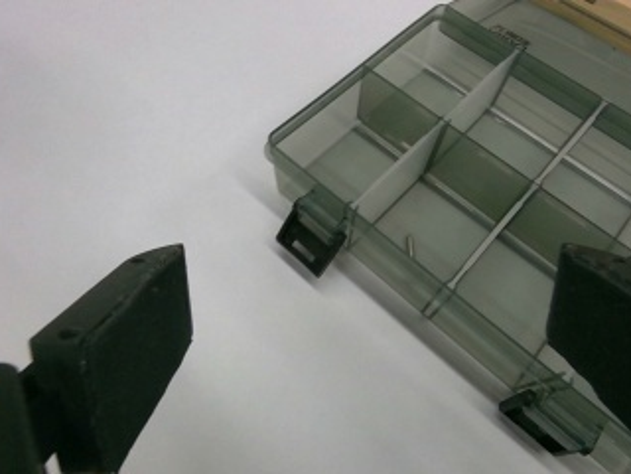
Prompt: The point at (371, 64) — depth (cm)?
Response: approximately 20.8 cm

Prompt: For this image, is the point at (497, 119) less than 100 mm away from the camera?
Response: no

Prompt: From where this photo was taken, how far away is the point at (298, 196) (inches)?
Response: approximately 7.5 in

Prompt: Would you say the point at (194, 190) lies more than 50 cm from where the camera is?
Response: no

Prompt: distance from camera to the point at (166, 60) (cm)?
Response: approximately 26.1 cm

